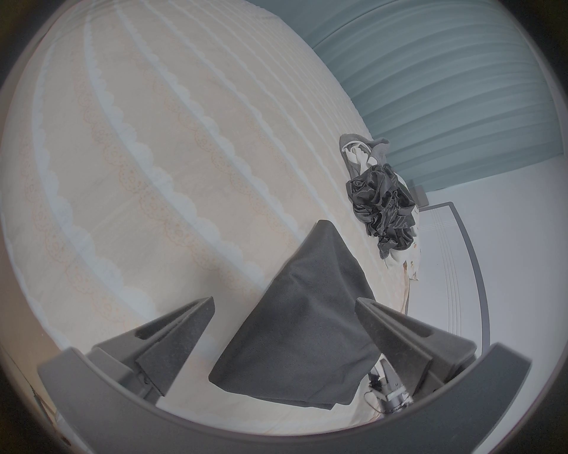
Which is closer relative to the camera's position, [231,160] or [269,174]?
[231,160]

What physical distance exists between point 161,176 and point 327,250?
193mm

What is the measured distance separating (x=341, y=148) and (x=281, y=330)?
16.38 inches

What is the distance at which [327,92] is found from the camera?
18.43 inches

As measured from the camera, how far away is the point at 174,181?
0.109 meters

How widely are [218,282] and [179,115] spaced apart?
0.546 ft

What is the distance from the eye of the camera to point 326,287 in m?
0.174

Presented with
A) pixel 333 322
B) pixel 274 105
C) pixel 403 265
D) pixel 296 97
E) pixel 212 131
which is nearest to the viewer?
pixel 212 131

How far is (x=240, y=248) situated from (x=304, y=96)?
0.394 metres

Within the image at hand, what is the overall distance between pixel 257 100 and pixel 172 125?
0.472 ft

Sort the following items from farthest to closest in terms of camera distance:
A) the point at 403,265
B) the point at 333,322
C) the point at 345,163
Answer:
the point at 403,265
the point at 345,163
the point at 333,322

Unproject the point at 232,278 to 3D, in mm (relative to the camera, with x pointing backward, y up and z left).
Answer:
(-128, -46, 44)

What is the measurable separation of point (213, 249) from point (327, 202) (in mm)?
199

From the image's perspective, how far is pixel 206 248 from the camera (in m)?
0.118

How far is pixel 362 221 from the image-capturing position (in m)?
0.361

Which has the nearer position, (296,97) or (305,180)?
(305,180)

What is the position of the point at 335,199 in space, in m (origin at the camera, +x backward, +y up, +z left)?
(-0.281, 0.052, -0.101)

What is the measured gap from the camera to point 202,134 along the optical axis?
131 mm

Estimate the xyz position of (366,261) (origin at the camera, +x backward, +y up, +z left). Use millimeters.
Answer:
(-338, -84, -204)

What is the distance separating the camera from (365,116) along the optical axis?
1.058 m

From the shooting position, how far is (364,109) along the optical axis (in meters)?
1.023

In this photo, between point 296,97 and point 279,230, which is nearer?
point 279,230

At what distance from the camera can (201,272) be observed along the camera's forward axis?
11.1cm
